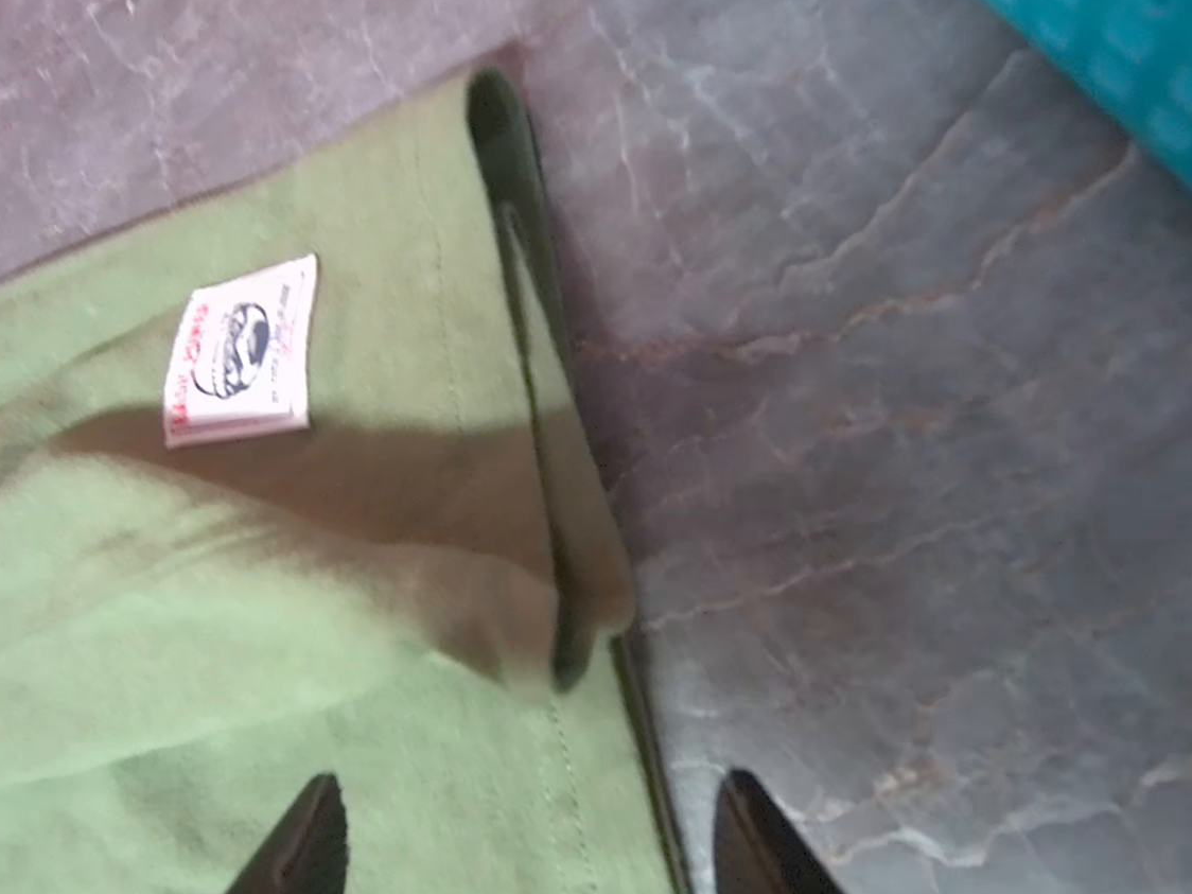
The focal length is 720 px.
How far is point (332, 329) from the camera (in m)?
0.159
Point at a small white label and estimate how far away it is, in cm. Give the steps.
Pixel: (241, 353)
Edges: (234, 440), (244, 276)
Size in pixels = √((244 − 234)² + (440 − 276)²) = 164 px
True size ≈ 3.8 cm
Distance from the camera = focal length × true size / size in pixels = 720 × 3.8 / 164 = 16.7 cm
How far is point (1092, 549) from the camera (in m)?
0.113
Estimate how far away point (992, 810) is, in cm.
11.4
